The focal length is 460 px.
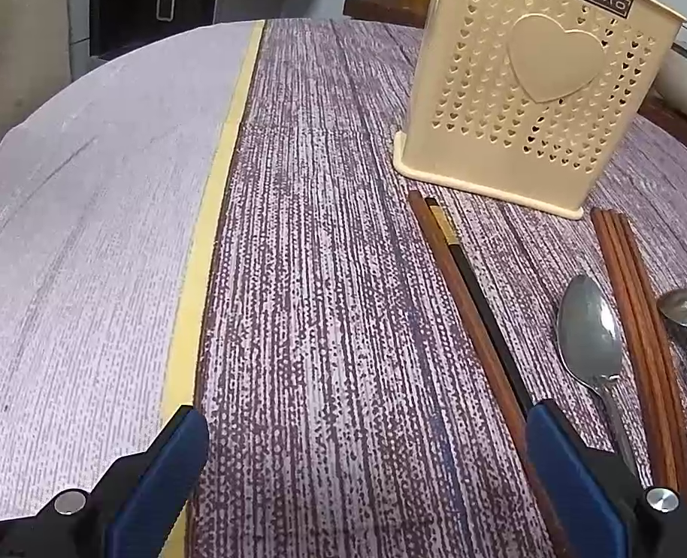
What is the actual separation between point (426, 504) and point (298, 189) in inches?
6.71

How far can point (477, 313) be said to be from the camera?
193mm

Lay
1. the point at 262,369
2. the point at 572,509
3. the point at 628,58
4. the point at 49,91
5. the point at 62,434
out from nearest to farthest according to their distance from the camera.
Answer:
the point at 572,509
the point at 62,434
the point at 262,369
the point at 628,58
the point at 49,91

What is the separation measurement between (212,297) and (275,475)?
0.078 meters

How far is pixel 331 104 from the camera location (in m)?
0.336

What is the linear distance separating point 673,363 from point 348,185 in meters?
0.206

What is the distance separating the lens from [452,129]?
25.0 cm

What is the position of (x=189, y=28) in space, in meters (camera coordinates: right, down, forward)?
(-0.277, -0.439, 0.693)

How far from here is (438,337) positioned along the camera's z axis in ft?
0.608

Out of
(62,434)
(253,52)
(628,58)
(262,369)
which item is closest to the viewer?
(62,434)

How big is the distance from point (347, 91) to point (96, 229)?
9.45 inches

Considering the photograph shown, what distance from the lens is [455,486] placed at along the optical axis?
0.139 m

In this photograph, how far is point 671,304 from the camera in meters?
0.215

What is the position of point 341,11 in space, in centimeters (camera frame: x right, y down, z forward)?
(-1.0, -54.8, 83.3)

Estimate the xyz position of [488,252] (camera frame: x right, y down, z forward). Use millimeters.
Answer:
(76, -14, 233)

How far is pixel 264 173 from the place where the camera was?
251mm

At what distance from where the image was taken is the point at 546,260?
0.237 meters

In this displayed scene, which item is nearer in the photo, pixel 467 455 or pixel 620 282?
pixel 467 455

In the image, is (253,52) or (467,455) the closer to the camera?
(467,455)

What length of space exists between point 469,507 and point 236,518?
0.074 metres

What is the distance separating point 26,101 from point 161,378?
87.7cm

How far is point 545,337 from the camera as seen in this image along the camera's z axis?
19.5 centimetres

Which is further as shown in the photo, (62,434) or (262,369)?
(262,369)
